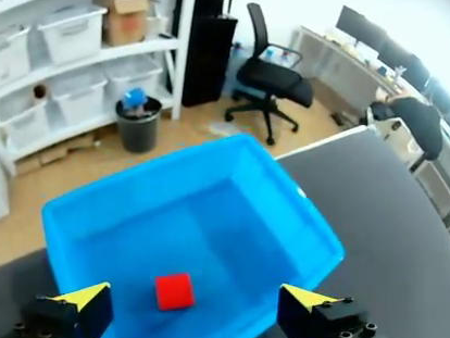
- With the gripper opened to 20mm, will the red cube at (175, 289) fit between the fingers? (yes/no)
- No
